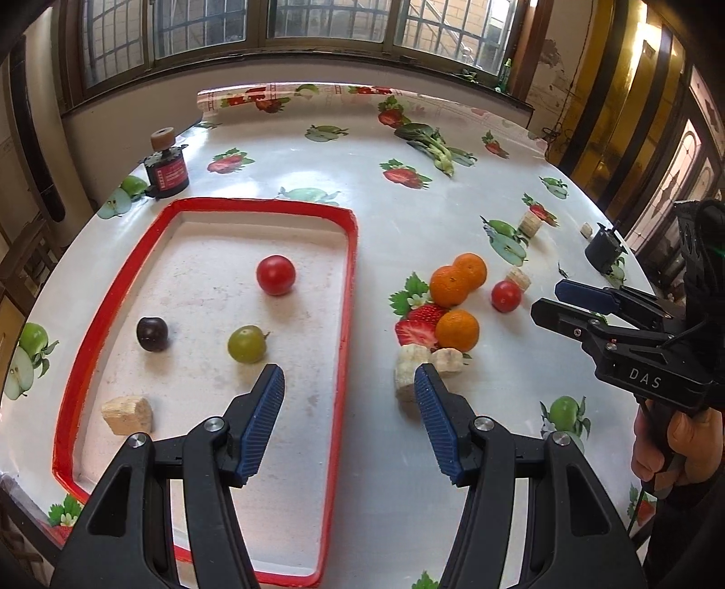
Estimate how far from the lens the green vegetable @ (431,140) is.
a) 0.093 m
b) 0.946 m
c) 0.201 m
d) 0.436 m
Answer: d
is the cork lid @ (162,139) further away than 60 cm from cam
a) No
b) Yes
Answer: a
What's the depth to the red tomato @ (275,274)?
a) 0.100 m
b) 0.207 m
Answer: b
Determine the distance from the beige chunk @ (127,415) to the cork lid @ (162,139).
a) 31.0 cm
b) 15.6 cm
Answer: a
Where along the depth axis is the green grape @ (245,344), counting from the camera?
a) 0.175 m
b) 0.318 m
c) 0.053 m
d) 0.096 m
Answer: a
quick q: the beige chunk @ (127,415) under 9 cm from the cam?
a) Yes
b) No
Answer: b
